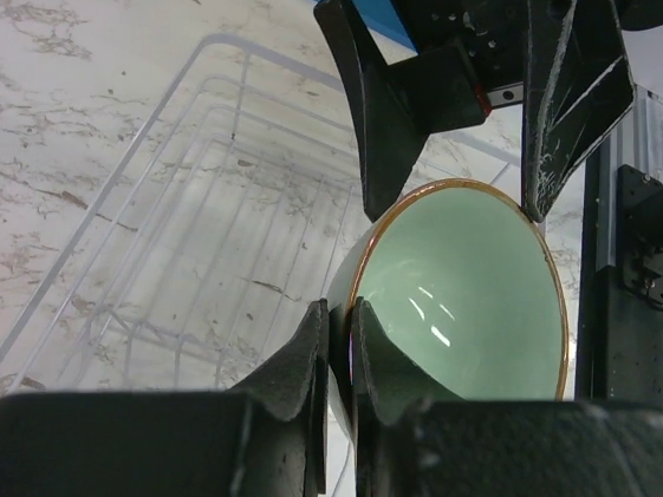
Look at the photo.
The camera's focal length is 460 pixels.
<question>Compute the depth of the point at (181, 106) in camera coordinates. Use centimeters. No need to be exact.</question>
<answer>approx. 46 centimetres</answer>
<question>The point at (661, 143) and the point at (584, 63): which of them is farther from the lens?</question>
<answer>the point at (661, 143)</answer>
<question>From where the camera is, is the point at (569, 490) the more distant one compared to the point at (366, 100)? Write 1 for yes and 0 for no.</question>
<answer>0</answer>
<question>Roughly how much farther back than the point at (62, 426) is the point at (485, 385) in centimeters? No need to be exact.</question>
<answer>approx. 17 centimetres</answer>
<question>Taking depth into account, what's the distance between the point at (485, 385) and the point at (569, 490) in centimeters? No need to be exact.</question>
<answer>approx. 18 centimetres</answer>
